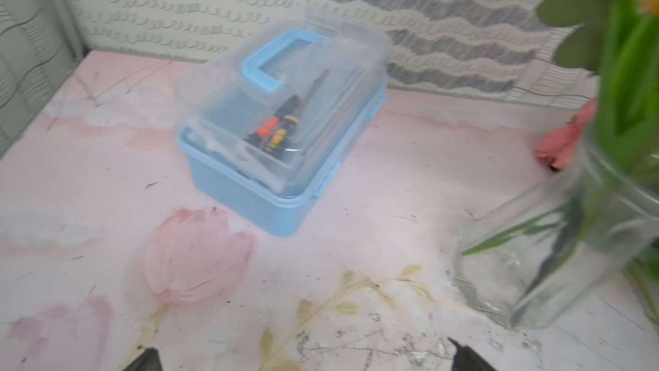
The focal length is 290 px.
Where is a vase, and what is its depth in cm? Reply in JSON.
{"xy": [536, 253], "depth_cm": 24.7}
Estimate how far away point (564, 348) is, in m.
0.296
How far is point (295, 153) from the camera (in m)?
0.278
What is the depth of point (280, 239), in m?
0.330
